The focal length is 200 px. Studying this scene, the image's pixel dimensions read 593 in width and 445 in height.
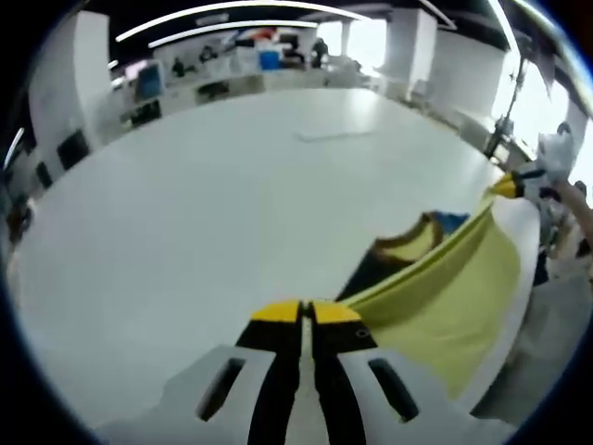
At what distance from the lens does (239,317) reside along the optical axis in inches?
6.80

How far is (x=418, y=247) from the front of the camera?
23.5cm

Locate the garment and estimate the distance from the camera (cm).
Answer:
[445,297], 17.0 cm

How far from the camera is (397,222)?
0.27m

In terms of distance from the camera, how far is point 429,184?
0.34 m

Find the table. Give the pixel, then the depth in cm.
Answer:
(185,241), 22.9 cm

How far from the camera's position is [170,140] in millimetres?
448

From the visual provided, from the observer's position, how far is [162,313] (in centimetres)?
16.0

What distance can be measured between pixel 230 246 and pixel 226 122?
1.464 ft

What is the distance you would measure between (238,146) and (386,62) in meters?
4.65

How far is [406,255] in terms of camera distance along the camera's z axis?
227mm

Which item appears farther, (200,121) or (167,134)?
(200,121)

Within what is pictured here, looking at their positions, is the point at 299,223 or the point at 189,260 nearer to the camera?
the point at 189,260

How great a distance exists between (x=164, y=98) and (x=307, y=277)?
2.24 m

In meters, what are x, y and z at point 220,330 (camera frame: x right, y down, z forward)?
(-0.082, 0.112, 0.161)

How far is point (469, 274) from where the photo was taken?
180 millimetres

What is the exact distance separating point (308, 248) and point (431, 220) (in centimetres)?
20.7

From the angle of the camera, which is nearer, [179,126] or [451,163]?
[451,163]

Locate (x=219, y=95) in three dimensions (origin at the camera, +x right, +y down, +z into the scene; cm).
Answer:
(-190.8, -275.8, 352.2)
